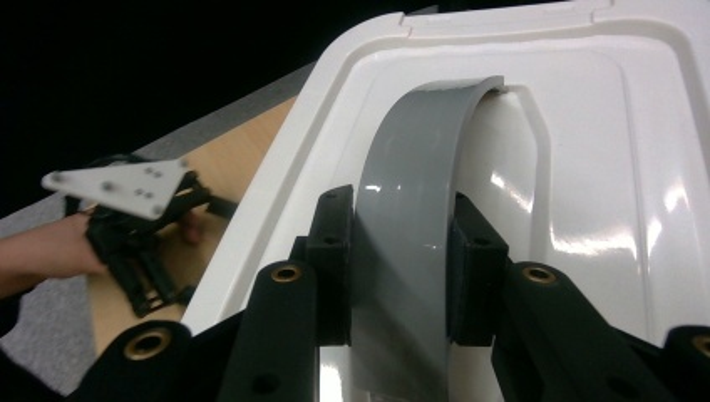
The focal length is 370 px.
larger camera distance point column 161, row 170 or point column 377, row 314	point column 161, row 170
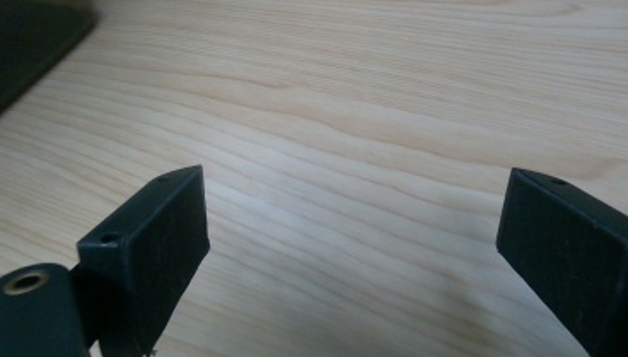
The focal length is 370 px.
larger camera distance point column 116, row 69 or point column 451, row 241	point column 116, row 69
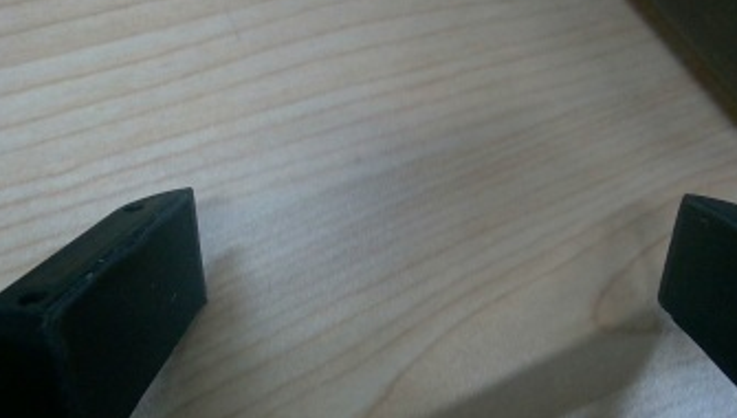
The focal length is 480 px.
larger camera distance point column 698, row 311 or point column 278, row 150	point column 278, row 150
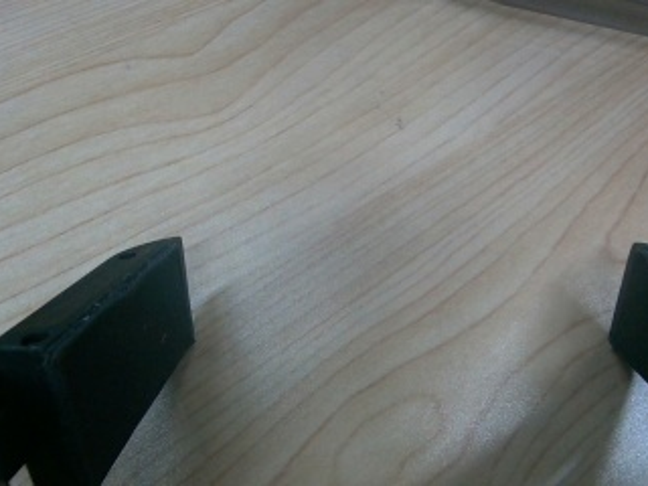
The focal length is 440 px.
larger camera distance point column 112, row 110 or point column 401, row 436	point column 112, row 110
